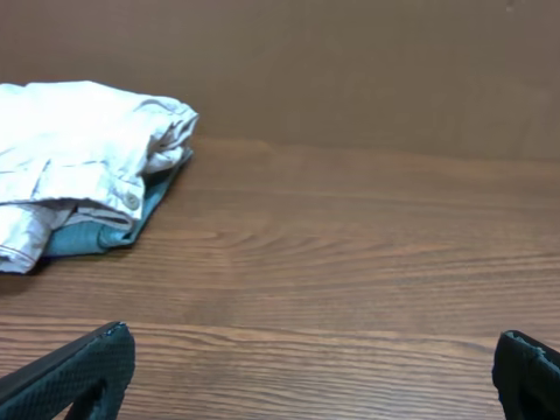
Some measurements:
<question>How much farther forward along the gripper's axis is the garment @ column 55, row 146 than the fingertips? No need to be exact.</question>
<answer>261 mm or so.</answer>
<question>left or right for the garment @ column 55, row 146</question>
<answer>The answer is left.</answer>
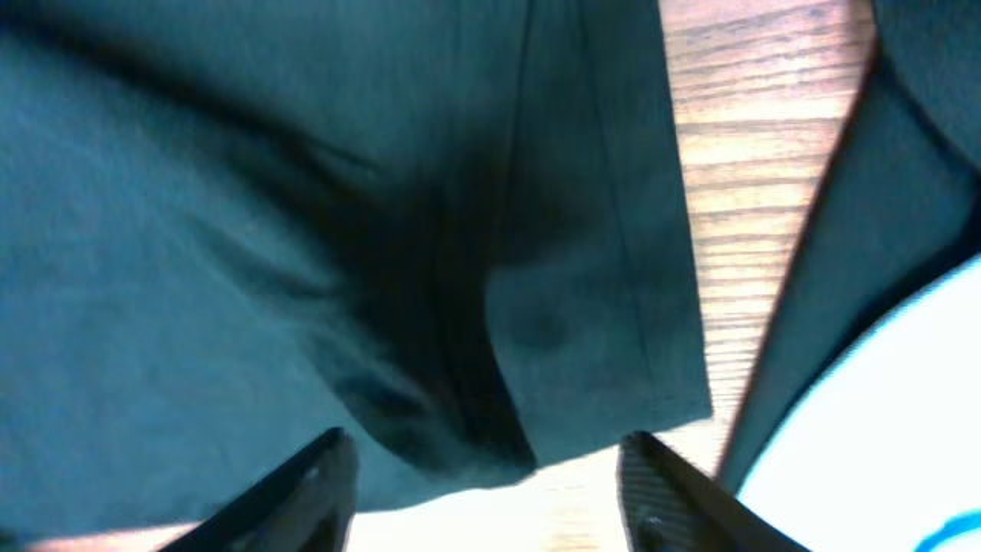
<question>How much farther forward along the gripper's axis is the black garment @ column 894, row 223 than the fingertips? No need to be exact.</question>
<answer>61 mm or so.</answer>
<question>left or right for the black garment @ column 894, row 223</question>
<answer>The answer is right.</answer>
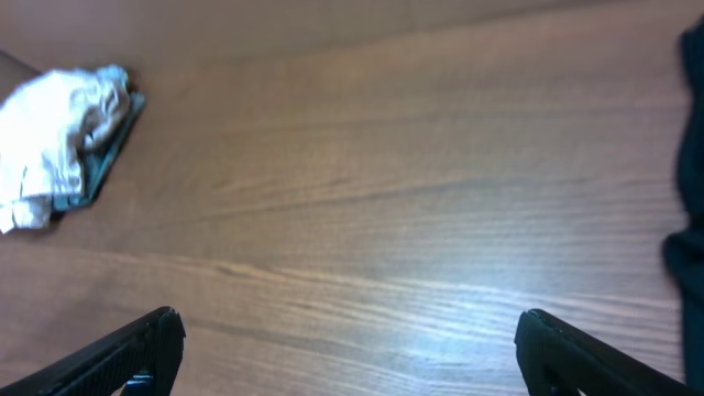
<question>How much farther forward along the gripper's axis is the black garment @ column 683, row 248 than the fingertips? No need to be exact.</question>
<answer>180 mm or so.</answer>
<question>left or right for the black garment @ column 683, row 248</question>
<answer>The answer is right.</answer>
